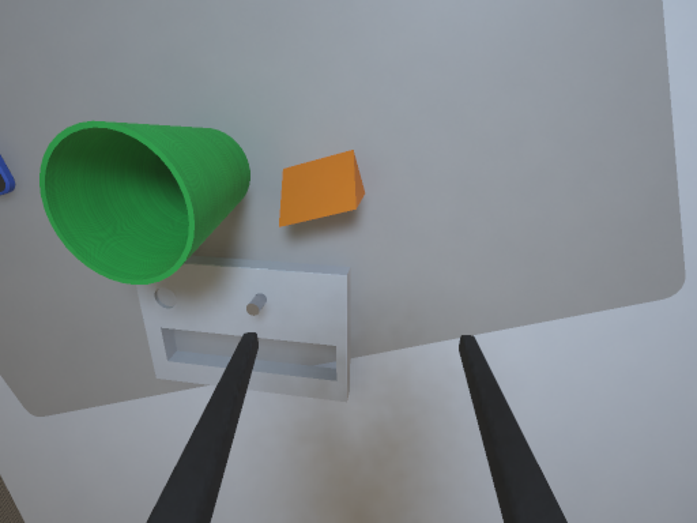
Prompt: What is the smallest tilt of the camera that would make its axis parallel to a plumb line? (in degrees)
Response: approximately 25°

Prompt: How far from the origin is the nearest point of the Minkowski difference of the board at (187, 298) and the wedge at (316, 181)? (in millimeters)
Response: approximately 42mm

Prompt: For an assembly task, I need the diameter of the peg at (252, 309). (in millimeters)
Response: approximately 10mm

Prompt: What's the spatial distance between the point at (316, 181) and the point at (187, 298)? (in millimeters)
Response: approximately 147mm

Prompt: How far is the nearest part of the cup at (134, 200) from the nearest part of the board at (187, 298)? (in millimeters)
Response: approximately 37mm

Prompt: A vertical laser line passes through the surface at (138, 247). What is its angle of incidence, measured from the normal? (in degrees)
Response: approximately 83°

